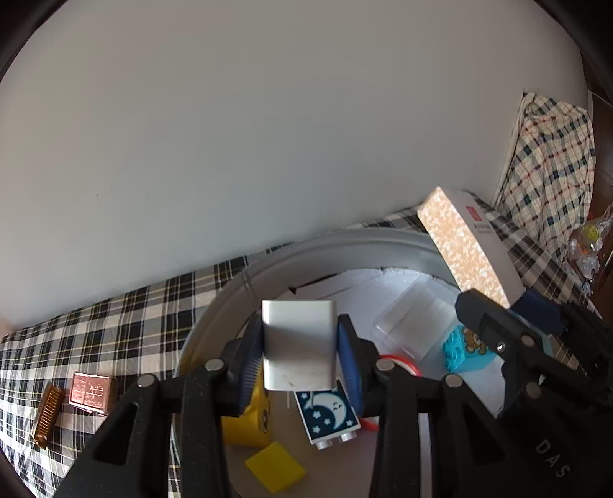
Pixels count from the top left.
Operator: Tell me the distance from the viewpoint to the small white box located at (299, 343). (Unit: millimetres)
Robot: Estimated at 105 millimetres.
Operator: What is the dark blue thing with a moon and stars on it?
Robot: A toy block
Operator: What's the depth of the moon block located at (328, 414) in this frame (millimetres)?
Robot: The camera is 118 millimetres from the moon block located at (328, 414).
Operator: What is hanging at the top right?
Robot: A checked cloth
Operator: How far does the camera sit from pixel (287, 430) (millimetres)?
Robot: 134 millimetres, roughly.
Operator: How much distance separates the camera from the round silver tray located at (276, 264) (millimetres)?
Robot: It's roughly 197 millimetres from the lens.
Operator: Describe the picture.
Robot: A black gripper is over a round grey container of small colourful objects, on a surface covered by a black and white checked cloth.
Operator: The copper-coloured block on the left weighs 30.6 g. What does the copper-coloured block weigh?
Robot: 30.6 g
